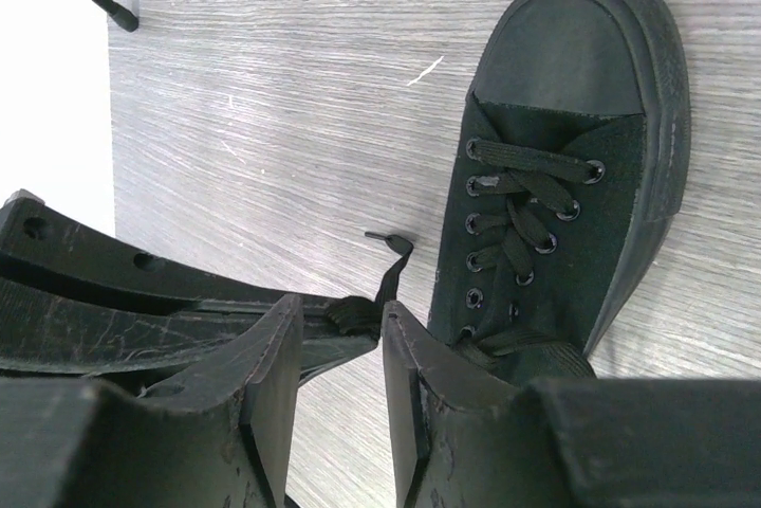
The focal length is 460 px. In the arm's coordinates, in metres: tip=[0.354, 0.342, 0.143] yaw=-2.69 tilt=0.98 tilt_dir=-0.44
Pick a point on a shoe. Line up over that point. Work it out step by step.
Shoe: pixel (570, 179)
Going straight down, the gripper lands at: (463, 271)
Gap right in the picture ≈ 0.042 m
Gap up in the picture ≈ 0.041 m
Picture right, in the arm's axes = (cos(yaw), sin(yaw)) = (cos(-2.69), sin(-2.69)) = (-0.900, -0.436)
Picture up, in the arm's axes = (-sin(yaw), cos(yaw)) = (0.436, -0.900)
Move = gap right × picture right + gap up × picture up = 0.042 × (-0.900, -0.436) + 0.041 × (0.436, -0.900) = (-0.020, -0.055) m
Goal = tip + move = (0.354, 0.342) + (-0.020, -0.055) = (0.334, 0.287) m
Length of the move = √((-0.020)² + (-0.055)²) = 0.059 m
Lined up to begin with (within 0.02 m)? 0.059 ≥ 0.02, so no
